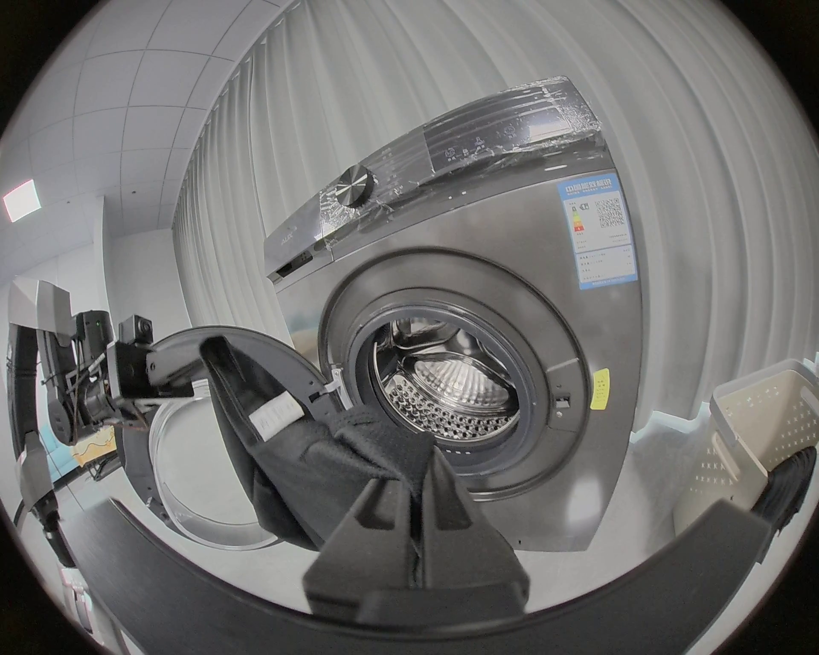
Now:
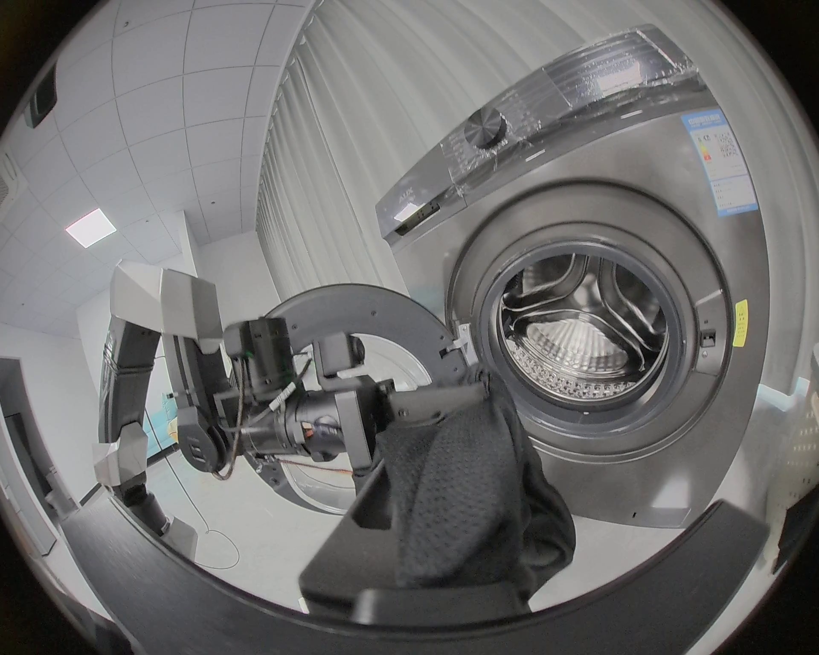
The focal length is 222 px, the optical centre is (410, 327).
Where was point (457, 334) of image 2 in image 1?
[331, 377]
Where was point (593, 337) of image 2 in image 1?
[475, 376]
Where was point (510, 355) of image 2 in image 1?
[387, 395]
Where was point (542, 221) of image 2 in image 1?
[398, 284]
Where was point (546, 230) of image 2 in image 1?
[401, 293]
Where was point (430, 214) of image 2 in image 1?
[305, 262]
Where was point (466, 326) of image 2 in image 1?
[338, 371]
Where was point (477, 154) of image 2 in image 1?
[345, 212]
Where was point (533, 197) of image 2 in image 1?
[391, 260]
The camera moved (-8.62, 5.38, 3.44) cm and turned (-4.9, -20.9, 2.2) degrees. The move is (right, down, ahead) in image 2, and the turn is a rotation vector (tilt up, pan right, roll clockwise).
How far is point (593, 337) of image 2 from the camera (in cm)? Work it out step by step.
Same point in image 1: (475, 376)
Lens distortion: too large to triangulate
Estimated depth ≈ 48.9 cm
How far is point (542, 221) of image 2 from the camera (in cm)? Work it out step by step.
Same point in image 1: (398, 284)
Lens distortion: too large to triangulate
Estimated depth ≈ 25.3 cm
